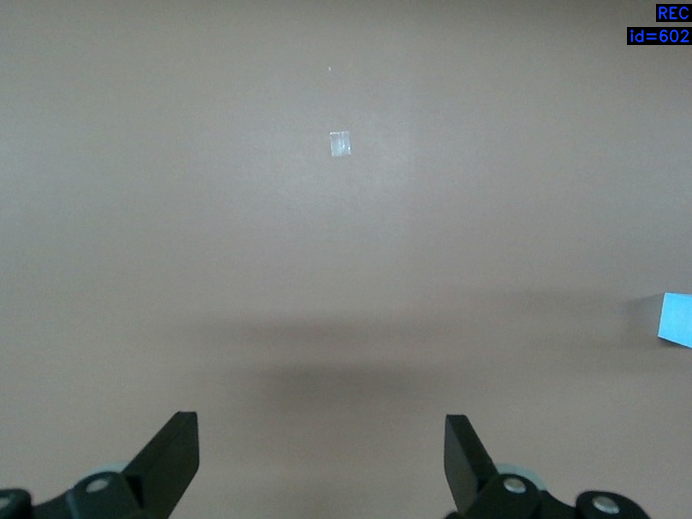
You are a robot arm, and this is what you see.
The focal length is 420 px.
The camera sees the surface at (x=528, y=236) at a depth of 54.5 centimeters.
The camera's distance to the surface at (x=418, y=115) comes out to 52.4 centimeters.
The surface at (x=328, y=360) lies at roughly 55.9 centimeters from the camera.
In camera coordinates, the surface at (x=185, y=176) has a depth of 52.8 centimeters.
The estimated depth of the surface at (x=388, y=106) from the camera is 52.2 centimeters.
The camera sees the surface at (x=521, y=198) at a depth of 53.9 centimeters.
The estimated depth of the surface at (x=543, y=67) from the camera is 52.1 centimeters.
